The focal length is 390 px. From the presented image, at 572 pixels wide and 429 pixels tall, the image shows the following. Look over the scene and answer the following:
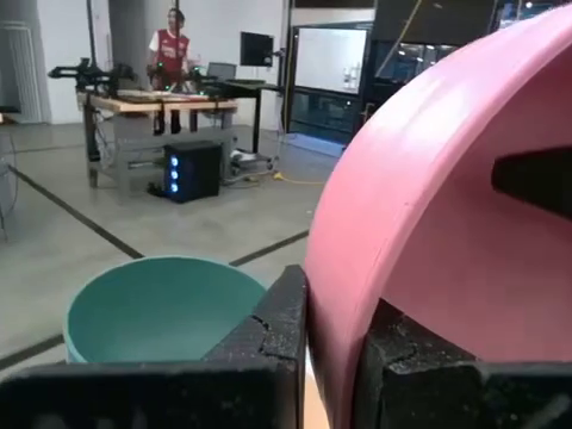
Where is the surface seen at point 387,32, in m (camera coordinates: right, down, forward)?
(1.228, -2.193, 4.673)

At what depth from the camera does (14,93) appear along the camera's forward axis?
5.30m

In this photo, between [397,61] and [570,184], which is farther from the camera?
[397,61]

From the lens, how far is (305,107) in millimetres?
5585

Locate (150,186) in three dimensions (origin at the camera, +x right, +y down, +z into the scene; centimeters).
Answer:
(-134.0, -27.6, 379.9)

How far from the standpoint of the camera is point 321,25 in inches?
204.68

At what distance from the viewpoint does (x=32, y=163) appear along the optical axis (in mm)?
4445

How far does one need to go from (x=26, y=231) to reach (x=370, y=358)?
3.42m

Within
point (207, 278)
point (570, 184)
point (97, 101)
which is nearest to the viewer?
point (570, 184)

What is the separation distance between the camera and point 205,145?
3.64m

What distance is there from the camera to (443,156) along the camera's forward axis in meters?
0.07

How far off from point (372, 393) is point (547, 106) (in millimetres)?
108

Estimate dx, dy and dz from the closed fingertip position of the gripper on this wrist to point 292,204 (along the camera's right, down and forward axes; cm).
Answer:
(5.4, -11.8, 368.7)

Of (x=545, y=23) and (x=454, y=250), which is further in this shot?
(x=454, y=250)

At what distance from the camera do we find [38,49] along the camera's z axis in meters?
5.20

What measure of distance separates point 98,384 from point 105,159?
413.4cm

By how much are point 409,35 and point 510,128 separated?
507.7 cm

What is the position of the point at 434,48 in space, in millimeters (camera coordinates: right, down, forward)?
(1691, -1896, 4417)

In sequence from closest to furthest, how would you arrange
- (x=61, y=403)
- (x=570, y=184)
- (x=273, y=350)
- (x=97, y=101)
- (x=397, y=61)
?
1. (x=61, y=403)
2. (x=273, y=350)
3. (x=570, y=184)
4. (x=97, y=101)
5. (x=397, y=61)

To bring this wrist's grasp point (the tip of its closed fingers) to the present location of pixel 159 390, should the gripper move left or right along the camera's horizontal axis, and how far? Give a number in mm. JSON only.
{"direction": "left", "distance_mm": 20}

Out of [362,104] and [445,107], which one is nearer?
[445,107]

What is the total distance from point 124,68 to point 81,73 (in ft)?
1.42

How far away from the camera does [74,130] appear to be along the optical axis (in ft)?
18.79

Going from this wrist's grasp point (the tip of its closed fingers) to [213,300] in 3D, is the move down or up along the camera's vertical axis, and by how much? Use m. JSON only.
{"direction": "down", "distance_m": 0.056}

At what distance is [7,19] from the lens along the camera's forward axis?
5.03 m

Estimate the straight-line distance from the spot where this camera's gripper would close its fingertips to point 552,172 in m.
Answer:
0.08

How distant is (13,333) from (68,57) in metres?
4.60
